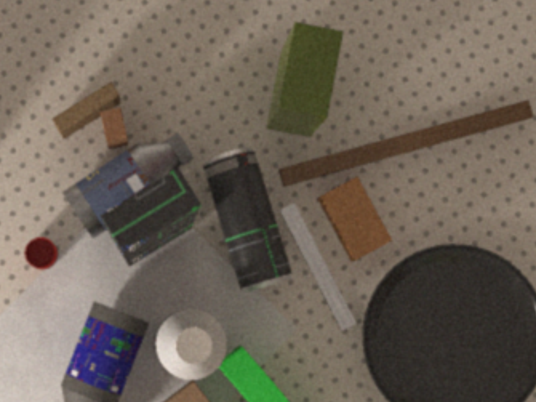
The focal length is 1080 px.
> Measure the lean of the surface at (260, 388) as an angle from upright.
90 degrees.
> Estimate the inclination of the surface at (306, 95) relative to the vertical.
90 degrees.
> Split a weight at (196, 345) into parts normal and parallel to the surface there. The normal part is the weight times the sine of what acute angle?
90 degrees.
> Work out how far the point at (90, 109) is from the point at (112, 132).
3.4 cm.
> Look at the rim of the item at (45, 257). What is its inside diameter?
2.8 cm.
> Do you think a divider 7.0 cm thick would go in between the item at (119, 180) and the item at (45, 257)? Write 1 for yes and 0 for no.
0
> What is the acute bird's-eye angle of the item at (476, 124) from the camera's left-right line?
16 degrees.
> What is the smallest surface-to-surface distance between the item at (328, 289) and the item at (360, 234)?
2.3 cm.
